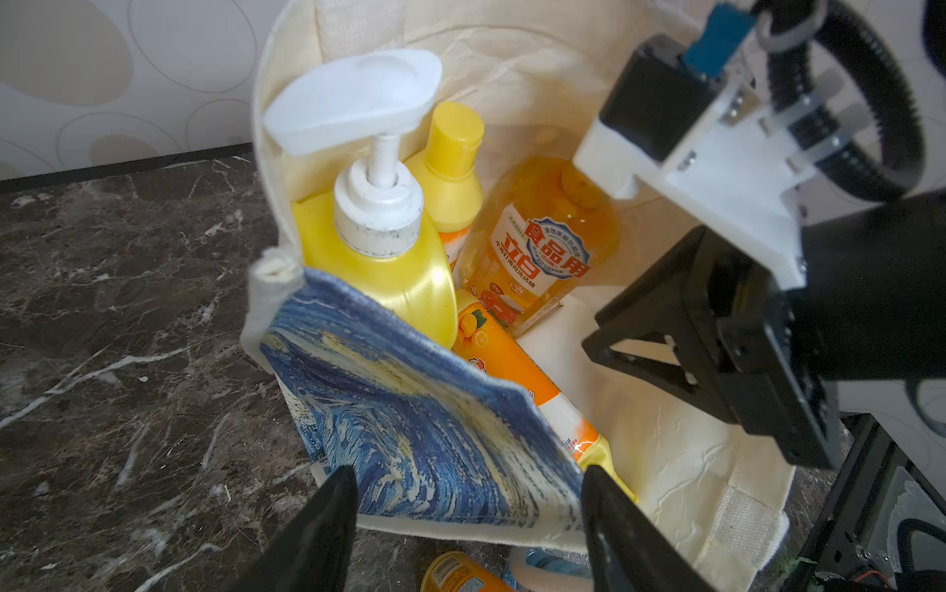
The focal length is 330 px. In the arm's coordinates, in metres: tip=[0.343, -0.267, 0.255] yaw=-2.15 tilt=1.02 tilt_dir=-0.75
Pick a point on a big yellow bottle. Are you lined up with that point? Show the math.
Big yellow bottle: at (369, 237)
Going straight down, the gripper lands at: (395, 496)
Gap right in the image ≈ -0.039 m
Gap up in the image ≈ 0.078 m
Image right, in the arm's axes = (cos(yaw), sin(yaw)) = (cos(-2.15), sin(-2.15)) = (-0.547, -0.837)
Image up, in the arm's axes = (-sin(yaw), cos(yaw)) = (0.837, -0.547)
Move = gap right × image right + gap up × image up = -0.039 × (-0.547, -0.837) + 0.078 × (0.837, -0.547) = (0.087, -0.010) m
New position = tip + move = (0.343, -0.267) + (0.087, -0.010) = (0.430, -0.277) m
Length of the move = √(0.087² + (-0.010)²) = 0.088 m
Lined up (within 0.02 m)? 0.088 ≥ 0.02, so no
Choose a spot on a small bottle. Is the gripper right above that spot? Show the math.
Small bottle: at (441, 165)
Going straight down, the gripper lands at: (395, 496)
Gap right in the image ≈ -0.012 m, ignoring height (the point only appears right of the landing spot because of the viewpoint)
Gap up in the image ≈ 0.130 m
Image right, in the arm's axes = (cos(yaw), sin(yaw)) = (cos(-2.15), sin(-2.15)) = (-0.547, -0.837)
Image up, in the arm's axes = (-sin(yaw), cos(yaw)) = (0.837, -0.547)
Move = gap right × image right + gap up × image up = -0.012 × (-0.547, -0.837) + 0.130 × (0.837, -0.547) = (0.115, -0.061) m
New position = tip + move = (0.343, -0.267) + (0.115, -0.061) = (0.458, -0.328) m
Length of the move = √(0.115² + (-0.061)²) = 0.130 m
Lined up (within 0.02 m)? 0.130 ≥ 0.02, so no
